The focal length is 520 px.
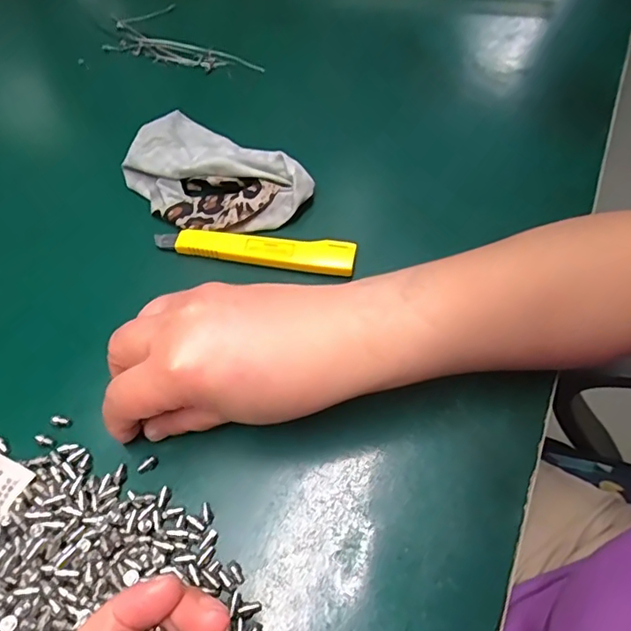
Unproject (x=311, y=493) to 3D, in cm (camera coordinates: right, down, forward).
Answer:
(-0.2, 8.8, 25.6)

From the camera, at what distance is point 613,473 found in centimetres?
53.1

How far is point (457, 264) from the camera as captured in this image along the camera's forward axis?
25.5 centimetres

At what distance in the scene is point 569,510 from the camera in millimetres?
421

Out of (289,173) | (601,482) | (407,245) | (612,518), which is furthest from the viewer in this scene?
(407,245)

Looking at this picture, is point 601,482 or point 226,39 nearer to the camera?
point 601,482

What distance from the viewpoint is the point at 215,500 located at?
0.26m

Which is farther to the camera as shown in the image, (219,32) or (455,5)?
(219,32)

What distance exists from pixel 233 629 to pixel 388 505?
87 mm

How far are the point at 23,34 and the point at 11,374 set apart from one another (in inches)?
13.71

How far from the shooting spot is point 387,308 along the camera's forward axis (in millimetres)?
228

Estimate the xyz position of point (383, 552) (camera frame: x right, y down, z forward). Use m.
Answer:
(0.032, 0.110, 0.241)

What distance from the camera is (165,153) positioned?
351 millimetres

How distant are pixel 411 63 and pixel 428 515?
480 mm

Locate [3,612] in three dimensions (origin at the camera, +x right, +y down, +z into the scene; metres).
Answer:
(-0.130, 0.124, 0.217)

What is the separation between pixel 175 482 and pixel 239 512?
36 millimetres

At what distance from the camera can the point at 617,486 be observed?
1.728 ft

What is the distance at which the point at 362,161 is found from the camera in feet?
2.58

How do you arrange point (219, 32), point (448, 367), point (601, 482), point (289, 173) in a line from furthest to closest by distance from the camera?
point (219, 32)
point (601, 482)
point (289, 173)
point (448, 367)

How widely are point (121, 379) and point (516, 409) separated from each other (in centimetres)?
20.2

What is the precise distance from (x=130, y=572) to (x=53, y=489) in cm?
5.7

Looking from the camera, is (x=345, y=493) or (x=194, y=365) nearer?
(x=194, y=365)

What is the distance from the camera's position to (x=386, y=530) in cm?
24.6
